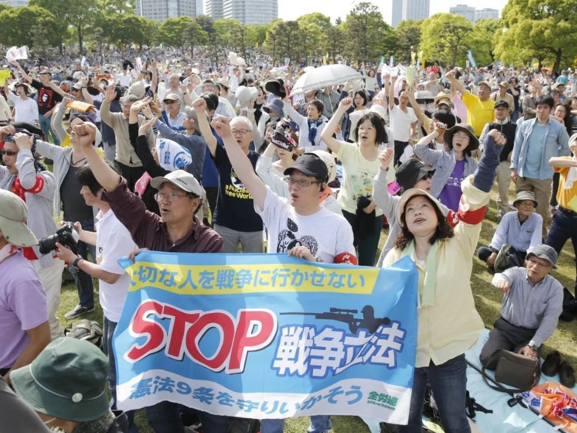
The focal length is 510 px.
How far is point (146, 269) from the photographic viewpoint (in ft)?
10.7

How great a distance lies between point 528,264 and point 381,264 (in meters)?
2.22

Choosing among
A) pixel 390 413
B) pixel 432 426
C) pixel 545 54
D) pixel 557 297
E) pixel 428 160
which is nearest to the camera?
pixel 390 413

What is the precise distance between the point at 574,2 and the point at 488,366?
145 feet

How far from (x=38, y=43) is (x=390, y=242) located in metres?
85.0

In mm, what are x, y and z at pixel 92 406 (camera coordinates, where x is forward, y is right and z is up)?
(1939, -741, -716)

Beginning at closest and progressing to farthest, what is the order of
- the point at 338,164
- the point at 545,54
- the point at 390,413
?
the point at 390,413, the point at 338,164, the point at 545,54

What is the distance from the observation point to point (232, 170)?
5143 millimetres

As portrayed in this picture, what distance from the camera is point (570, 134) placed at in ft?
33.2

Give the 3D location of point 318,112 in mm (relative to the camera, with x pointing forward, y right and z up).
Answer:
(8758, 522, 1789)

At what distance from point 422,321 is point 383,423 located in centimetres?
138

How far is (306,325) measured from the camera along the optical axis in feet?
10.4

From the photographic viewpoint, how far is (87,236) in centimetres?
430

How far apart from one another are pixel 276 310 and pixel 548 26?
46.0m

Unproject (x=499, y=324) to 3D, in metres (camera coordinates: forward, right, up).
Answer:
(5.29, 2.21, -1.13)

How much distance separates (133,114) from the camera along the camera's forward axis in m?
6.39

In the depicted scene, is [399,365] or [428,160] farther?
[428,160]

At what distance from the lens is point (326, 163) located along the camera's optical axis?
417 cm

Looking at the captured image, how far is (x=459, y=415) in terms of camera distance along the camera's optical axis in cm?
316

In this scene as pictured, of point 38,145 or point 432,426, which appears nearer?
point 432,426

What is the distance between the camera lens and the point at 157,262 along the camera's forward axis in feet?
10.7

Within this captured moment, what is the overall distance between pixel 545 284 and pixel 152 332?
12.8ft
